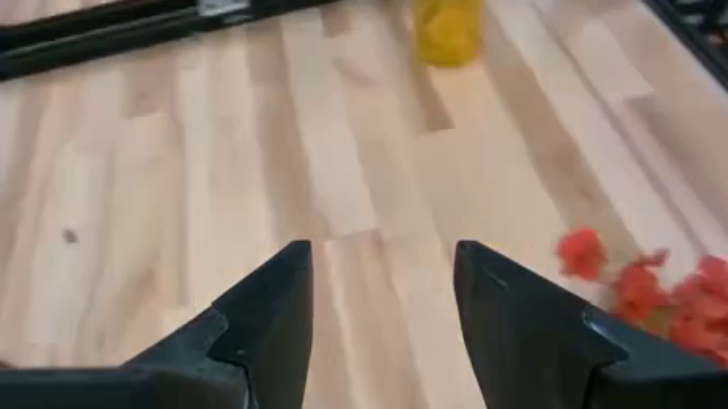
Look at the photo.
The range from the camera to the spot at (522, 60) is 0.49m.
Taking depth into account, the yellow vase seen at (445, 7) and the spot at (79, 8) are 0.45m apart.
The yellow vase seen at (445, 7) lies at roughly 0.44m from the camera.
